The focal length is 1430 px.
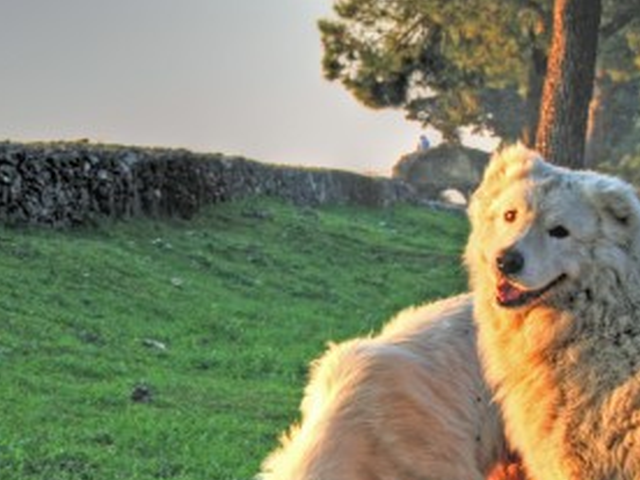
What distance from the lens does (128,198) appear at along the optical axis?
28.1 m

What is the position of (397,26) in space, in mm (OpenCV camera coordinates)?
(1776, -4889, 32782)

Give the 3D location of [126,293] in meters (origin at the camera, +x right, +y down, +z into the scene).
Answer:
(-2.84, 0.78, 20.86)

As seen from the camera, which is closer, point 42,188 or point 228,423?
point 228,423

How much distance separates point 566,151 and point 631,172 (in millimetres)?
50208

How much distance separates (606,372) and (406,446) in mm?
1456

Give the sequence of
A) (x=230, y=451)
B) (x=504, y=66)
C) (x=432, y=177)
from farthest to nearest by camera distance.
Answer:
(x=432, y=177) → (x=504, y=66) → (x=230, y=451)

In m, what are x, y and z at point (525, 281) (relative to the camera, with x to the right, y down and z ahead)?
(0.91, 0.18, 6.36)

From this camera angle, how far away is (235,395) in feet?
51.5

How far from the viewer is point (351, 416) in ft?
24.0

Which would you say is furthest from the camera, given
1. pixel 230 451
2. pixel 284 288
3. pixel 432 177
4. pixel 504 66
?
pixel 432 177

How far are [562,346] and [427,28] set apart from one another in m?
26.9

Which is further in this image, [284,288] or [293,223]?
[293,223]

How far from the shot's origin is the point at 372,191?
4820cm

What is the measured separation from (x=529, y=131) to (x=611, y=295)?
44166 mm

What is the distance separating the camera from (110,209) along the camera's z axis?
89.6ft

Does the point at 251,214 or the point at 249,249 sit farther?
the point at 251,214

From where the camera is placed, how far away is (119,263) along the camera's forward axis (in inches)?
891

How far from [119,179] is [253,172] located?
9660 mm

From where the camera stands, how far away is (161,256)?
2466 centimetres

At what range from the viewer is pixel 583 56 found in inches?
923

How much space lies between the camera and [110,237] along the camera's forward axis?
25640mm

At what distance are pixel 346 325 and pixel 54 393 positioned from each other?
7866 mm
